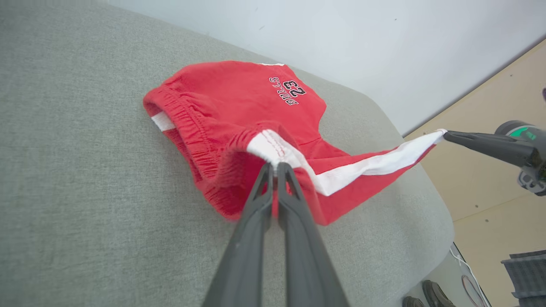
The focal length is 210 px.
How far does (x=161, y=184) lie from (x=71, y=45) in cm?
17.4

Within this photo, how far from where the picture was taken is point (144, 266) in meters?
0.139

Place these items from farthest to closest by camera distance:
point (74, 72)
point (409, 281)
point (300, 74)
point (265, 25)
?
1. point (265, 25)
2. point (300, 74)
3. point (409, 281)
4. point (74, 72)

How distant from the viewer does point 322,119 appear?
0.367m

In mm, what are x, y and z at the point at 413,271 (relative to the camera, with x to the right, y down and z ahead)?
(205, 181, 299)

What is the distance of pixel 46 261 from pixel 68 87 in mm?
138

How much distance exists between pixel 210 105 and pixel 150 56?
4.89 inches

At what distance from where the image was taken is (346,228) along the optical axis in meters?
0.261

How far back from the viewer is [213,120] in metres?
0.172

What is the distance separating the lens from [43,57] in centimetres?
17.5

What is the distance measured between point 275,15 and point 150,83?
0.419m

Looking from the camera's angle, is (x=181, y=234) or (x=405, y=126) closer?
(x=181, y=234)

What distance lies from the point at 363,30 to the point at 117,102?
69.1cm

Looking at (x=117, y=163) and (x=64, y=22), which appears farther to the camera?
(x=64, y=22)

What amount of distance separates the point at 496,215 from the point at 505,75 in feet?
2.561

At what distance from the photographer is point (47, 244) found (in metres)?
0.118

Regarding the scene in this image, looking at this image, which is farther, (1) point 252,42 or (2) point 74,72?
(1) point 252,42

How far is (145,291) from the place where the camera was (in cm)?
13.4

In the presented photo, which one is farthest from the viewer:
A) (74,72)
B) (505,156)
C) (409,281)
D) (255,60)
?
(255,60)

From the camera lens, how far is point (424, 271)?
0.319m

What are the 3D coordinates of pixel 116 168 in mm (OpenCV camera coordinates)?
(-121, 15, 158)

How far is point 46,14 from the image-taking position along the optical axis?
0.205 metres

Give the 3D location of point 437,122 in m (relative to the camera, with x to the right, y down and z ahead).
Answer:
(1.084, -0.169, 1.363)
